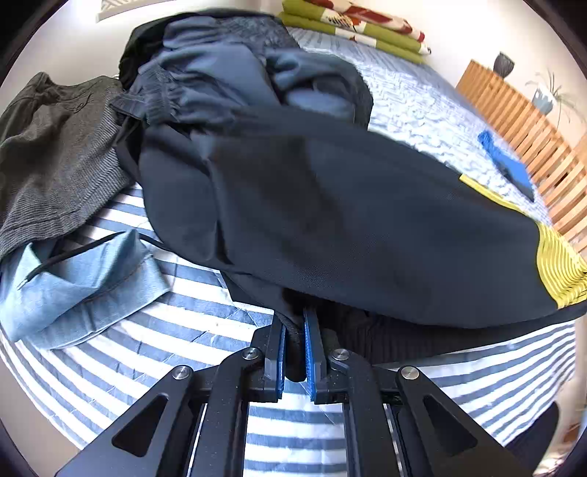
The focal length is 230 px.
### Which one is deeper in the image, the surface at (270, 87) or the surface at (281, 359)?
The surface at (270, 87).

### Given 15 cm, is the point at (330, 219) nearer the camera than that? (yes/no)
Yes.

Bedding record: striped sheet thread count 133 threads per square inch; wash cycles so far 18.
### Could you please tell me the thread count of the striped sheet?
133 threads per square inch

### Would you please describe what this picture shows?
A black gripper with blue-edged fingers is pinching a dark piece of clothing above a bed with striped bedding, with more clothes piled on the left.

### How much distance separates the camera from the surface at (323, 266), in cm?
Roughly 10.0 cm.

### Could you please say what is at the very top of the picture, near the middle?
A stack of folded fabrics

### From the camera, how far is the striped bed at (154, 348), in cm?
Roughly 11.1 cm.

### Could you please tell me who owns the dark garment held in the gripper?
I can't tell who owns it from the photo.

